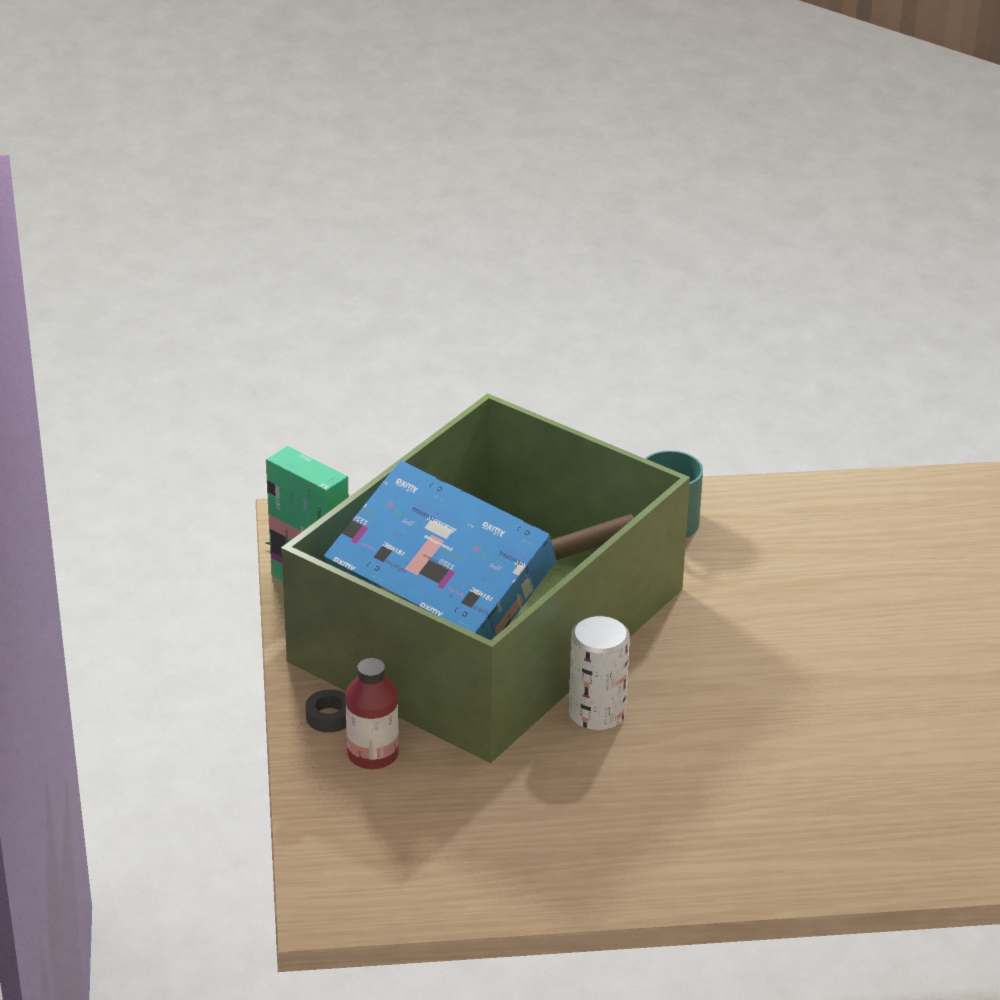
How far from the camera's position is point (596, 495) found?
3254 mm

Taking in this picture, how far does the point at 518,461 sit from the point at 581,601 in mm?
329

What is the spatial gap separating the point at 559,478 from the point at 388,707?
472 mm

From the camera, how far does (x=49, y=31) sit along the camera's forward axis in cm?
608.4

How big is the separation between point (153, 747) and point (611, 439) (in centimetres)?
112.4

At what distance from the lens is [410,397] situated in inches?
192.09

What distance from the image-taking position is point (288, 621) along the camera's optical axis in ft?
10.143

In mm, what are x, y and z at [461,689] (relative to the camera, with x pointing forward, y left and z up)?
(2959, 43, -212)

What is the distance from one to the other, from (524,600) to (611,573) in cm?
11.4

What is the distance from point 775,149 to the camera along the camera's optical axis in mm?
5667

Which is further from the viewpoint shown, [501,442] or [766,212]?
[766,212]

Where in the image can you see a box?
(444, 551)

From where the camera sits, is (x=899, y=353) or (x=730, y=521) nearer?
(x=730, y=521)

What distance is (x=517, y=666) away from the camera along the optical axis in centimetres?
295.8

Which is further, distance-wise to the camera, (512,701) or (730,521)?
(730,521)

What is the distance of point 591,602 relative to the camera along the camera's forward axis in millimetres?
3056

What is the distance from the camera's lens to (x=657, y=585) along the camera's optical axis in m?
3.189

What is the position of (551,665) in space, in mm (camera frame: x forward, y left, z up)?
(3029, -59, -190)
